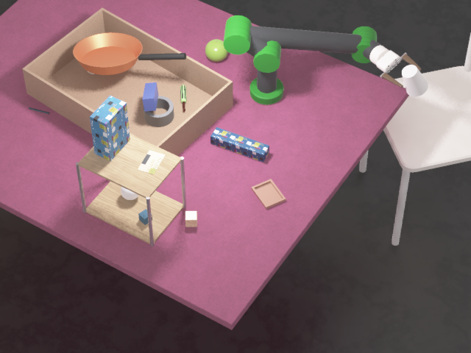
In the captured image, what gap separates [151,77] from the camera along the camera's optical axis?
4311 millimetres

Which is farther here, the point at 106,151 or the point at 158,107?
the point at 158,107

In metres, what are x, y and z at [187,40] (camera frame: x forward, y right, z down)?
(4.441, -0.175, -0.496)

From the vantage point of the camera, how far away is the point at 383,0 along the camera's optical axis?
5544 millimetres

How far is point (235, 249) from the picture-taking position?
3.82 m

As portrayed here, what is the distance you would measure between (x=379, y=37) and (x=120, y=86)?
1538mm

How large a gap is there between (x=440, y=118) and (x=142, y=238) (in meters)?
1.26

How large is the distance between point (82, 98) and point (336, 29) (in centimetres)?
157.9

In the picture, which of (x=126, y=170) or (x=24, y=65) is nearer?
(x=126, y=170)

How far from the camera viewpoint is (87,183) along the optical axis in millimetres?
3996

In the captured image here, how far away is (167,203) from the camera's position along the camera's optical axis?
3930 mm

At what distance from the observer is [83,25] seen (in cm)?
432.2

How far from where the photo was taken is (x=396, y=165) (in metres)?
4.89

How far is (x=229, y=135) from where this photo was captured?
4.08 meters

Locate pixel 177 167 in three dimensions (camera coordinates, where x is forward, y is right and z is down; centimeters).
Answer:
(404.1, -19.1, -3.0)

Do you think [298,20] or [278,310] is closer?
[278,310]

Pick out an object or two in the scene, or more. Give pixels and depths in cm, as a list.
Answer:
- cup (414, 81): 411.0 cm
- box (110, 128): 365.3 cm

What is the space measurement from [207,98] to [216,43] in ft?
0.72
